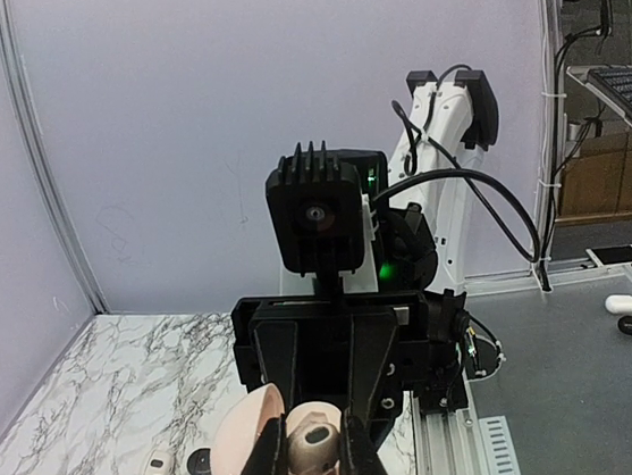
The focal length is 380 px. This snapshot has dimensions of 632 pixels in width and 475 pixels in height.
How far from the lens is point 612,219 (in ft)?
7.19

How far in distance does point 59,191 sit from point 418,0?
0.83m

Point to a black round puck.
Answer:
(202, 466)

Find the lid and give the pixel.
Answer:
[244,453]

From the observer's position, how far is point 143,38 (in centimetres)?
57.9

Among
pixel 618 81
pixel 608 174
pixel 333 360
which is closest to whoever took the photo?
pixel 333 360

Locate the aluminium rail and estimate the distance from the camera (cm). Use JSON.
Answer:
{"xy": [451, 453], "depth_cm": 41.3}

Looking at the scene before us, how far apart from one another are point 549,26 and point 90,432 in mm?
1002

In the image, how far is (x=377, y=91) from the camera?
1.940 feet

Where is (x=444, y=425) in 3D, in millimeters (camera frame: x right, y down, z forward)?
(173, 252, 455)

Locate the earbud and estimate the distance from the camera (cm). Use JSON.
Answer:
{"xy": [313, 441], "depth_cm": 7.8}

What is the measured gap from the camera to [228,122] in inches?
25.27

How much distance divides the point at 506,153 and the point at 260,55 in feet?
1.50

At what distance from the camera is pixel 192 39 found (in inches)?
22.69

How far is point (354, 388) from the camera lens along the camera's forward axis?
0.14m

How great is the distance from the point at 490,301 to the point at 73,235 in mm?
916

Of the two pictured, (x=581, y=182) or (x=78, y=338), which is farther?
(x=581, y=182)

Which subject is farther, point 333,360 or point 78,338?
point 78,338

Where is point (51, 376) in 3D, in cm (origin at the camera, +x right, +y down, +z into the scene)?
(-54.5, 28.9, 62.7)

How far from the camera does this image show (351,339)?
0.583ft

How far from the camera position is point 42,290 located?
69.2 cm
